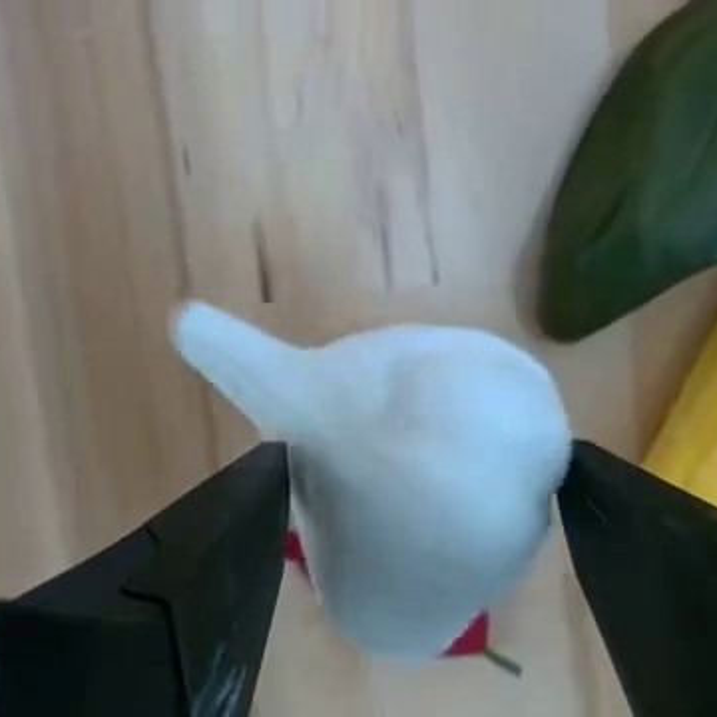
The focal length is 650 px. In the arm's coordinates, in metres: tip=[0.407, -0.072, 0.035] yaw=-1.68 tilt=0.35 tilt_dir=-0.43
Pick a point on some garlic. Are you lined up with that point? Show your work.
Garlic: pixel (417, 417)
Spot straight below the gripper: (427, 473)
Error right in the picture ~ -0.004 m
Error up in the picture ~ 0.011 m
Picture right, in the arm's axes = (cos(yaw), sin(yaw)) = (cos(-1.68), sin(-1.68)) = (-0.109, -0.994)
Picture up, in the arm's axes = (-sin(yaw), cos(yaw)) = (0.994, -0.109)
Move = error right * picture right + error up * picture up = -0.004 * (-0.109, -0.994) + 0.011 * (0.994, -0.109) = (0.011, 0.003) m
Target = tip + move = (0.407, -0.072) + (0.011, 0.003) = (0.418, -0.069) m
Distance to move = sqrt(0.011**2 + 0.003**2) = 0.011 m
Lined up (within 0.02 m)? 0.011 < 0.02, so yes
